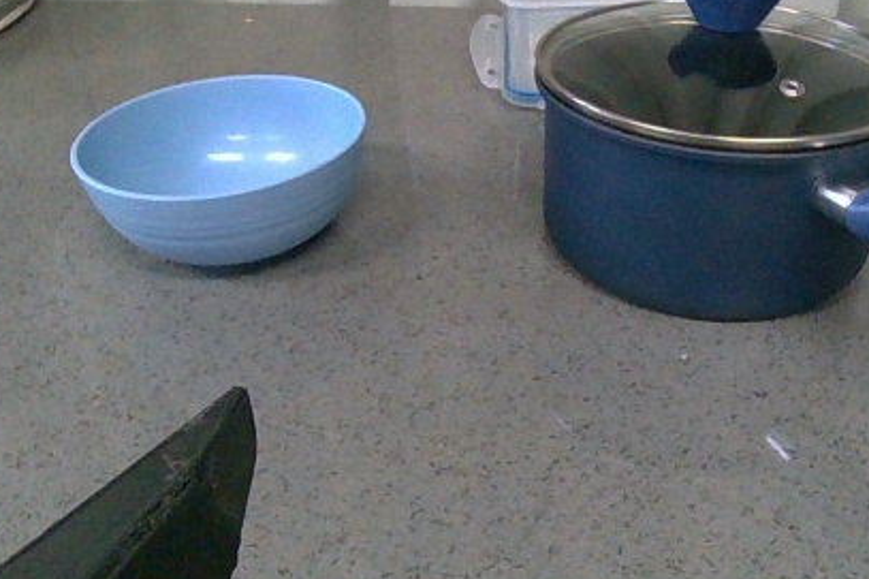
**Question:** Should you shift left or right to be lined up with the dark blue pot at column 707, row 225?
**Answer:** right

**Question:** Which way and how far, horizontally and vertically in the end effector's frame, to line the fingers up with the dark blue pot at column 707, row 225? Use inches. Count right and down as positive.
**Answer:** (2.7, 3.9)

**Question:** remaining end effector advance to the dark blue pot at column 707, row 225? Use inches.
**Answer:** 8.5

